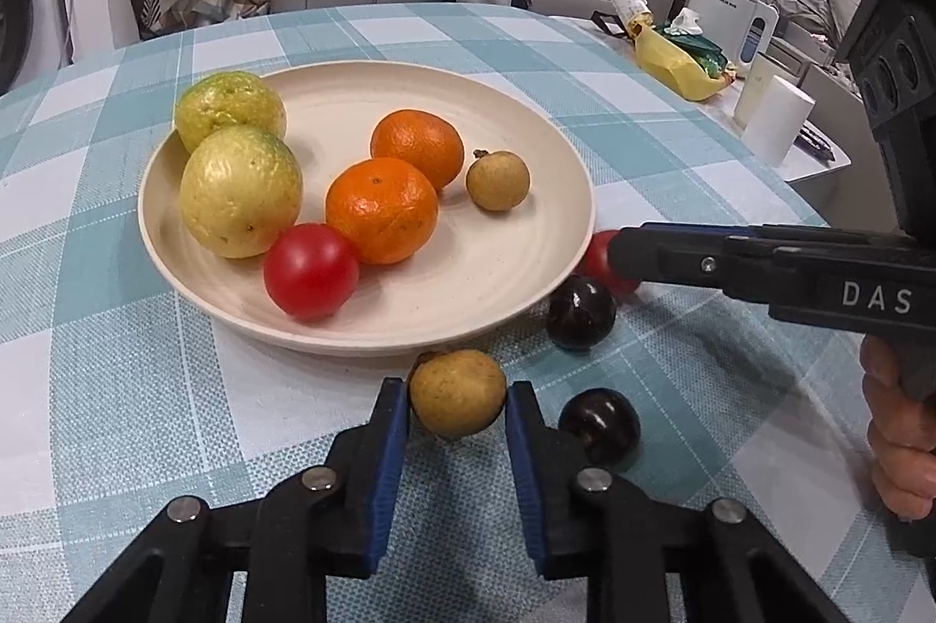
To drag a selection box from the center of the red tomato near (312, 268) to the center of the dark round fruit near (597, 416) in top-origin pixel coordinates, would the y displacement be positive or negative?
positive
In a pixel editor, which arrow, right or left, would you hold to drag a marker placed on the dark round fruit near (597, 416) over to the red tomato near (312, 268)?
left
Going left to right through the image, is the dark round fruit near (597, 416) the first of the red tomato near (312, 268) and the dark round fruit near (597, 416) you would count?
no
